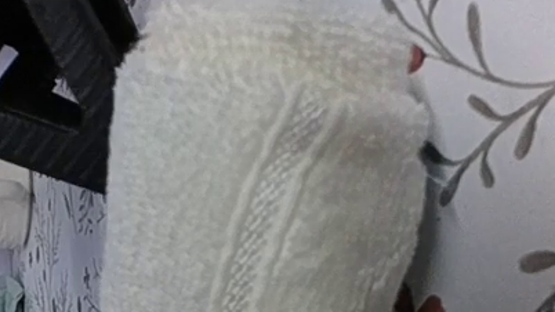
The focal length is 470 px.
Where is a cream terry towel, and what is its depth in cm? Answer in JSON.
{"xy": [269, 129], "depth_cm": 5.9}
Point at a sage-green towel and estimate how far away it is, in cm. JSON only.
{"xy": [8, 297], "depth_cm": 45.7}
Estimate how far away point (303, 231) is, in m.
0.064
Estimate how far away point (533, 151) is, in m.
0.069
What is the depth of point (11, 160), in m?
0.085
